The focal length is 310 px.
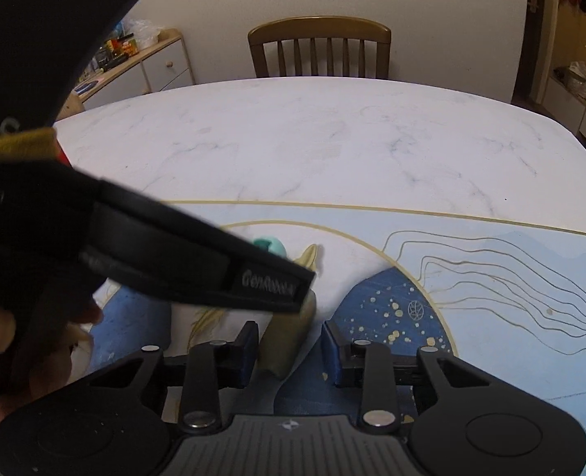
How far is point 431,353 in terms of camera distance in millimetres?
85

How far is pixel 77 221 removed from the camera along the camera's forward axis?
53 millimetres

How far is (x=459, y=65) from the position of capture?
2.830 feet

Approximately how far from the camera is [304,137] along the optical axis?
1.012 ft

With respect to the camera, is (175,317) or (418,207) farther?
(418,207)

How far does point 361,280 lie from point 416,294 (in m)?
0.036

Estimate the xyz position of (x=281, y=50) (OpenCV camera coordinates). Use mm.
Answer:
(-35, -619, 874)

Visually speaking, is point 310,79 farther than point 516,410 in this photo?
Yes

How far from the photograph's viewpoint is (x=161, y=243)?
57mm

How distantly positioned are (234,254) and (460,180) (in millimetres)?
247

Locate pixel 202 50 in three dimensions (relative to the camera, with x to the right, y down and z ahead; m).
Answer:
(-0.340, -0.720, 0.977)

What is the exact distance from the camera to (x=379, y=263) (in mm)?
196

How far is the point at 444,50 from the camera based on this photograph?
0.838m

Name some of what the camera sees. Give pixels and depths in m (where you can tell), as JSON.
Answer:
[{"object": "sharpener", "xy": [269, 245]}, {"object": "olive oblong eraser", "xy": [281, 345], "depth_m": 0.148}]

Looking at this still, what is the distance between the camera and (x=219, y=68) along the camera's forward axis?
1.031m

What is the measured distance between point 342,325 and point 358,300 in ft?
0.063

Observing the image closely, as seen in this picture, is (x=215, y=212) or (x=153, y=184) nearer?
(x=215, y=212)

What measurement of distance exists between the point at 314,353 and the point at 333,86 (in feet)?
1.226
